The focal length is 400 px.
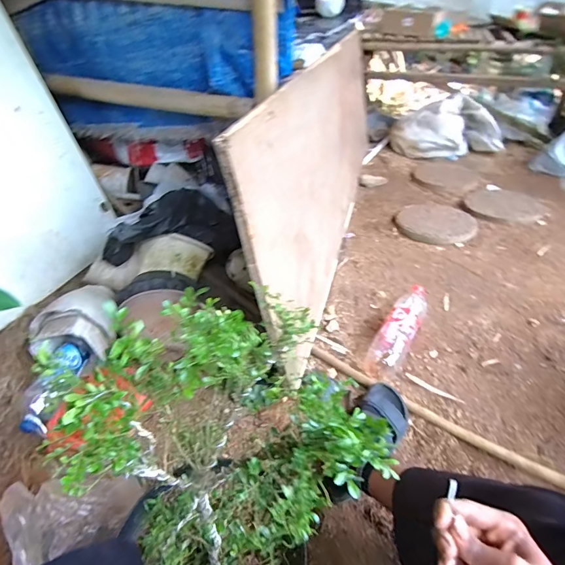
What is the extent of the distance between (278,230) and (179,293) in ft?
1.099

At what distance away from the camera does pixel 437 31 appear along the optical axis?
2.130 meters

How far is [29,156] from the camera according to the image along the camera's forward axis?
1220 mm

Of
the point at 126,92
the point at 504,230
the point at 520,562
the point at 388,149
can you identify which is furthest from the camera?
the point at 388,149

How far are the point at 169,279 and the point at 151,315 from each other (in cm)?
14.4

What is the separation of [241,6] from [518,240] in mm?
1225

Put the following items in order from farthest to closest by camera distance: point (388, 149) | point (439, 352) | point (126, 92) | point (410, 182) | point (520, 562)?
1. point (388, 149)
2. point (410, 182)
3. point (126, 92)
4. point (439, 352)
5. point (520, 562)

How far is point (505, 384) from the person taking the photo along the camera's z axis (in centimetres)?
97.2

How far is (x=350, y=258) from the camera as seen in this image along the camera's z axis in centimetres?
141.8

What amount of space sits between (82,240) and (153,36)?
68.6cm

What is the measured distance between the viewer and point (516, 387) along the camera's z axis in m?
0.963

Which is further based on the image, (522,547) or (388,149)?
(388,149)

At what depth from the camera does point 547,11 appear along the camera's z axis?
1997mm

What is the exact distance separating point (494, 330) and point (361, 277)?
425mm

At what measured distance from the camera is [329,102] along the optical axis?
133.3 cm

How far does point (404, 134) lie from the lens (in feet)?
7.395

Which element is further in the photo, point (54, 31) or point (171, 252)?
point (54, 31)

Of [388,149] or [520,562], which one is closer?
[520,562]

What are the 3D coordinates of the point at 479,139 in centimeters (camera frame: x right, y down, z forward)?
(110.5, -80.1, 222.3)

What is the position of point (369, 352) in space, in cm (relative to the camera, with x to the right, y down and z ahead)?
(23.8, 19.0, 108.0)

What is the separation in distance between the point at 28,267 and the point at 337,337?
38.21 inches

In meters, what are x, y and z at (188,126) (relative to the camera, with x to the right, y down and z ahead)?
(-0.319, -0.527, 1.339)

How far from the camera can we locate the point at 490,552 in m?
0.327
